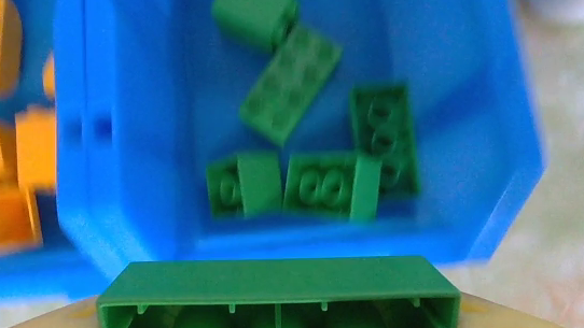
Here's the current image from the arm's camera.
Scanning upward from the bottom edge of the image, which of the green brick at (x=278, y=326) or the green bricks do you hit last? The green bricks
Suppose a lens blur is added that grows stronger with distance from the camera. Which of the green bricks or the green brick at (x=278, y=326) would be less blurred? The green brick
